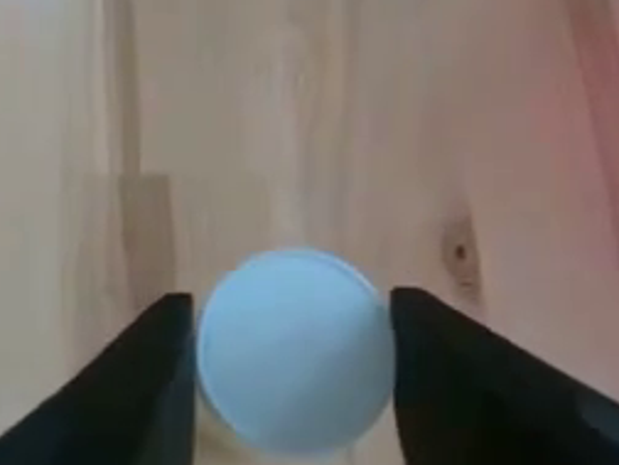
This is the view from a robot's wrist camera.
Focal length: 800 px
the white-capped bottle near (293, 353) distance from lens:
10.4 cm
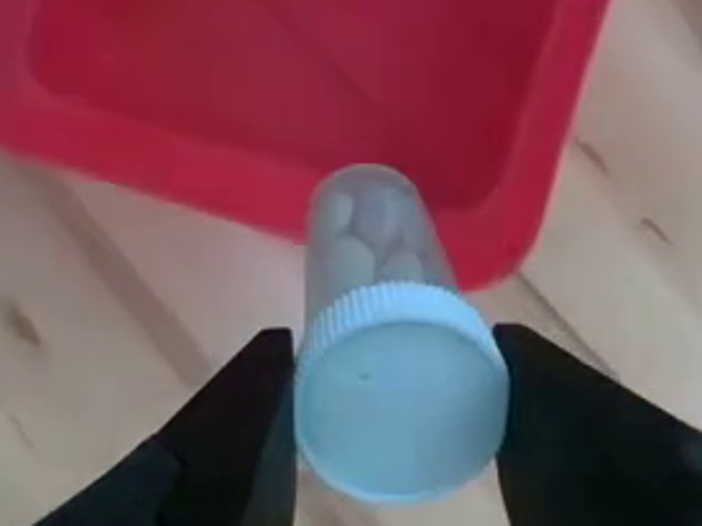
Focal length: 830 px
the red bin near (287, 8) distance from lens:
26.0 cm
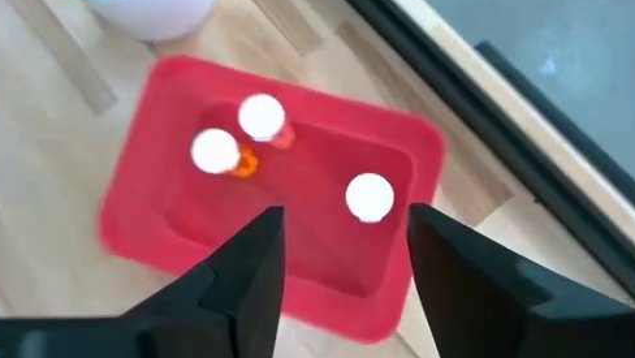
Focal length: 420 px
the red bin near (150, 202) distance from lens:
29.9 cm
